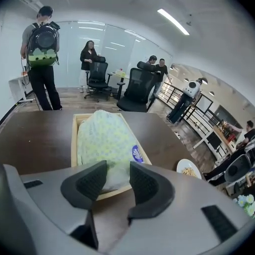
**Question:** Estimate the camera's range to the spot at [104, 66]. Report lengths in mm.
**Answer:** 1655 mm or so.

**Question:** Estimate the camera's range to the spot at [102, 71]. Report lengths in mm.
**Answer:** 1732 mm or so.

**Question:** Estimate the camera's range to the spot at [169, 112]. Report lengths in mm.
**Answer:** 2957 mm or so.

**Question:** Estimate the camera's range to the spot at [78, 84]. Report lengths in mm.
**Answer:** 2224 mm or so.

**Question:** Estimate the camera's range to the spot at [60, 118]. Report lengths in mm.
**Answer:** 219 mm or so.

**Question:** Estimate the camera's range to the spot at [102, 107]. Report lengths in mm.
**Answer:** 1777 mm or so.

